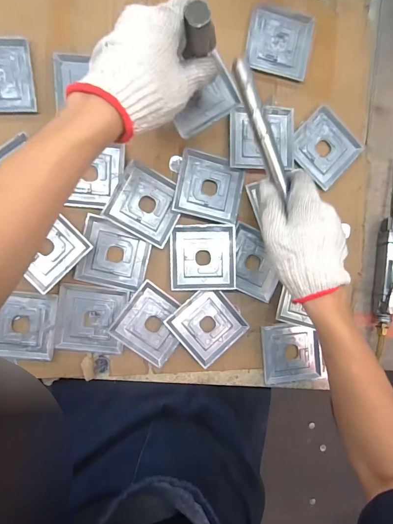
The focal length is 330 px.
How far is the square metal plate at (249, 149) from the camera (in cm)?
46.0
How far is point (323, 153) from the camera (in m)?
0.477
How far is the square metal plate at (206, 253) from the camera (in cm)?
45.7
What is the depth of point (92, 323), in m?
0.442
